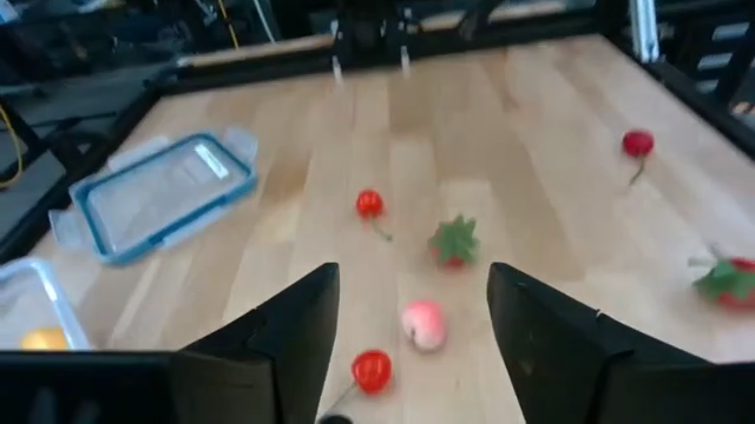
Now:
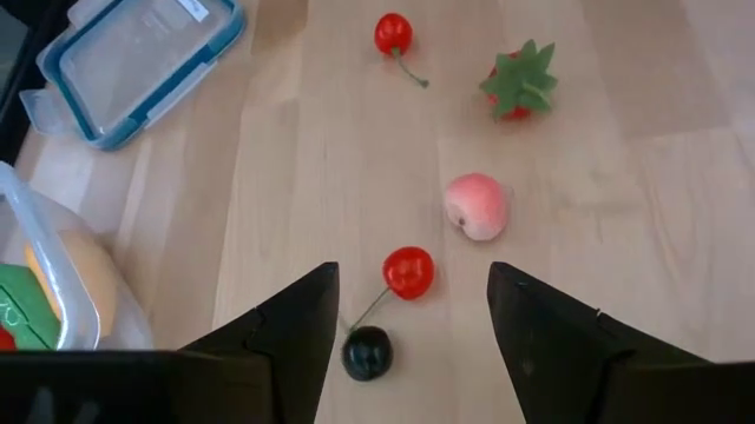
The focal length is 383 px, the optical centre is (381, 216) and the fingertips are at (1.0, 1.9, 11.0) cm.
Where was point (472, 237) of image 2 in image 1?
[420, 346]
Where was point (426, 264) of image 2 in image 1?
[385, 364]
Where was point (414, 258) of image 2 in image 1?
[376, 359]
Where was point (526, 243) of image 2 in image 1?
[460, 355]
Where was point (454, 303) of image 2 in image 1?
[405, 400]
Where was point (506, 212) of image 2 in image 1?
[445, 332]
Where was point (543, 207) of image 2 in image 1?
[471, 330]
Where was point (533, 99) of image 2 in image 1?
[464, 252]
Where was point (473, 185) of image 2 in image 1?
[423, 307]
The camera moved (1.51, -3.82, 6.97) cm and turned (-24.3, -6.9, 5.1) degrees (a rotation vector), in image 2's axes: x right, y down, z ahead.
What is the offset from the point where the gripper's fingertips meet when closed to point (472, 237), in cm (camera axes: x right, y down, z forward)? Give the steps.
Same point in image 1: (420, 346)
Lens distortion: small
With the camera's turn undone = (420, 346) rotated by (24.3, 6.9, -5.1) degrees = (469, 174)
Disparity in y = 174 − 237 = -63 px
Pixels from centre = 174 − 216 = -42 px
Depth = (focal length × move down − pixels from centre × move ahead) / disparity = (383 × (-3.82) − (-42) × 6.97) / (-63) = (-1463.06 − (-292.74)) / (-63) = -1170.32 / (-63) = 18.6 cm
Right of the camera = (x − centre x) × depth / focal length = (472 − 381) × 18.6 / 383 = 4.4 cm
Down from the camera = (y − centre y) × depth / focal length = (237 − 216) × 18.6 / 383 = 1.0 cm
From the fingertips = (right, down, depth) − fingertips = (4.4, 1.0, 18.6) − (1.0, 1.9, 11.0) = (3.4, -0.9, 7.6) cm
Would closing now pinch that exact spot? no
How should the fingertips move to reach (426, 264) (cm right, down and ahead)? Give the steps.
Same point in image 1: (385, 364)
Lens distortion: small
With the camera's turn undone = (385, 364) rotated by (24.3, 6.9, -5.1) degrees = (436, 192)
Disparity in y = 192 − 264 = -72 px
Pixels from centre = 192 − 216 = -24 px
Depth = (focal length × move down − pixels from centre × move ahead) / disparity = (383 × (-3.82) − (-24) × 6.97) / (-72) = (-1463.06 − (-167.28)) / (-72) = -1295.78 / (-72) = 18.0 cm
Right of the camera = (x − centre x) × depth / focal length = (426 − 381) × 18.0 / 383 = 2.1 cm
Down from the camera = (y − centre y) × depth / focal length = (264 − 216) × 18.0 / 383 = 2.3 cm
From the fingertips = (right, down, depth) − fingertips = (2.1, 2.3, 18.0) − (1.0, 1.9, 11.0) = (1.1, 0.4, 7.0) cm
Would closing now pinch that exact spot? no
